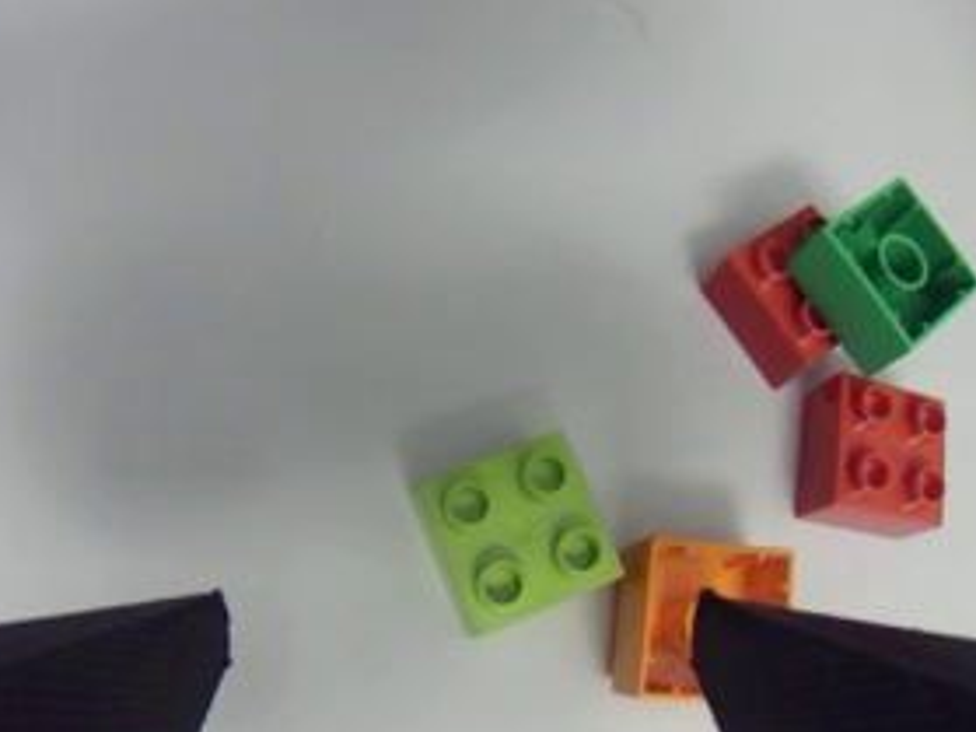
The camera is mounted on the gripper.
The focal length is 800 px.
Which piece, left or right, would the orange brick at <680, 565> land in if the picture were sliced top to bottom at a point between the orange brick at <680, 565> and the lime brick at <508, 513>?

Right

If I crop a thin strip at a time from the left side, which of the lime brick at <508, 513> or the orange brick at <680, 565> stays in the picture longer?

The orange brick

